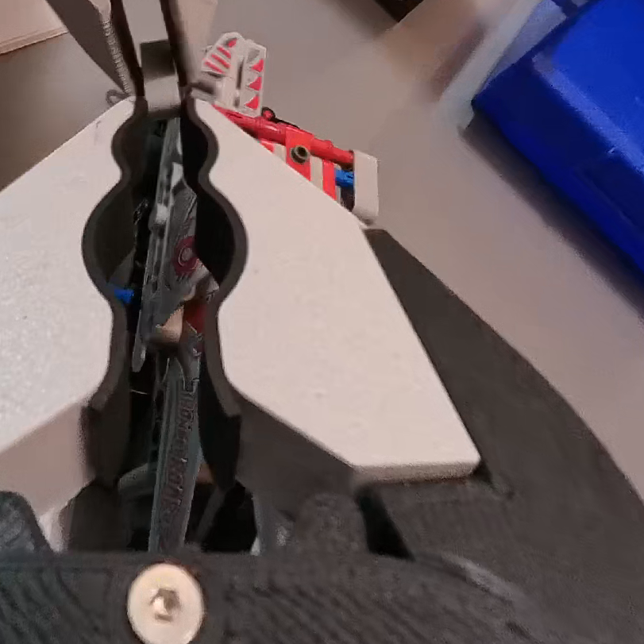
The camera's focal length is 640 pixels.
* **the spot at pixel (576, 393) range from camera (centimeters):** 35.8
* **camera-to-spot at pixel (112, 608) distance (centimeters):** 5.4
* **far object the spot at pixel (337, 251) vs the spot at pixel (395, 55):** spot at pixel (395, 55)
* **farther from viewpoint the spot at pixel (397, 260) vs the spot at pixel (142, 71):** spot at pixel (142, 71)
* **the spot at pixel (307, 379) observed depth (centimeters):** 7.7
* **the spot at pixel (307, 379) ↔ the spot at pixel (397, 260) distance (centimeters):** 2.6
